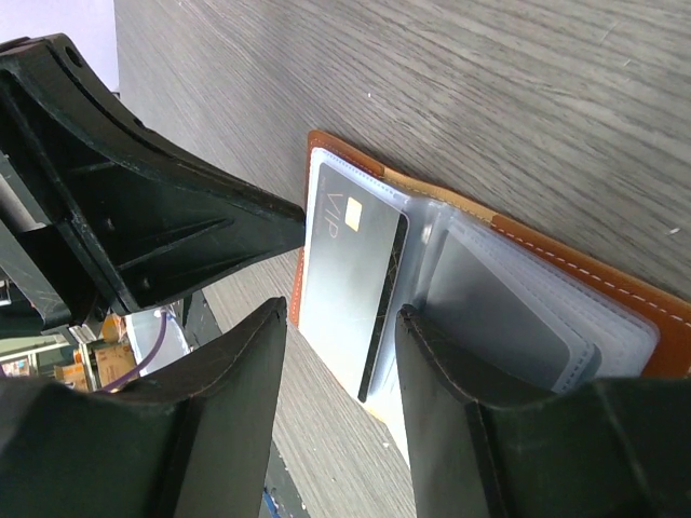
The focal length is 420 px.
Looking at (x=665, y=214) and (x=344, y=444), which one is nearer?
(x=665, y=214)

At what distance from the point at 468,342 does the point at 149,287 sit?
5.17 inches

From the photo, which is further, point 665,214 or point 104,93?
point 104,93

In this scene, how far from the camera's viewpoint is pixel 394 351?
5.97 inches

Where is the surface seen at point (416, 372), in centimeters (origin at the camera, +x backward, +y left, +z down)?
(-10.6, -1.7, 2.9)

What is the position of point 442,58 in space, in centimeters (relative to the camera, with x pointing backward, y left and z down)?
(-12.5, -2.8, -6.0)

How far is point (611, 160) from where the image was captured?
0.093m

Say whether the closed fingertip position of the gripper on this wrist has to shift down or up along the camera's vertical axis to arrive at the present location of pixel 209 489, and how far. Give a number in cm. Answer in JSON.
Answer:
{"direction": "down", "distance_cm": 2.2}

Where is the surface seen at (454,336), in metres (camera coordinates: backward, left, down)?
(-0.126, -0.032, 0.023)

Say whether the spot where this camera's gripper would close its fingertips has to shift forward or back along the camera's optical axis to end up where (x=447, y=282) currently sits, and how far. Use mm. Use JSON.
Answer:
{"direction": "back", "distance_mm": 24}

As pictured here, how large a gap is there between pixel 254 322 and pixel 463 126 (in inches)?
3.25

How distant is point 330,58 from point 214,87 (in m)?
0.140

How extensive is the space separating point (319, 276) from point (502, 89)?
102 mm

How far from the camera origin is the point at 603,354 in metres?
0.088

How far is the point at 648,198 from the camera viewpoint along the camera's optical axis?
8.8 centimetres

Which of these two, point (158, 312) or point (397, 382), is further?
point (158, 312)

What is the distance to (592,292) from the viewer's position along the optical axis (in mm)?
95

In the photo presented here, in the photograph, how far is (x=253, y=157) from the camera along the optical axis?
0.814 feet

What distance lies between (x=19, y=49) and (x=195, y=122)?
20.1 centimetres

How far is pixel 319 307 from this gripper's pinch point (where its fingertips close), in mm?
38

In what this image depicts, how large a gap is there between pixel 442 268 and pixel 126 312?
5.07 inches

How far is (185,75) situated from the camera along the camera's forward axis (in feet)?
1.068

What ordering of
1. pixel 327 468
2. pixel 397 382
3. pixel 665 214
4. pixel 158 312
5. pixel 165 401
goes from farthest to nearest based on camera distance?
pixel 158 312
pixel 327 468
pixel 397 382
pixel 665 214
pixel 165 401

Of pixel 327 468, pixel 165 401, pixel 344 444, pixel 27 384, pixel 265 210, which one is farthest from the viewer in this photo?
pixel 327 468

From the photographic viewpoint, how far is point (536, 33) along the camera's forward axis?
0.101 meters

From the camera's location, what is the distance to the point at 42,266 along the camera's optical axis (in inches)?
5.64

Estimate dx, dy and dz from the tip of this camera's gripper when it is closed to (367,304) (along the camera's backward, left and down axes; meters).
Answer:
(-0.006, -0.010, -0.001)
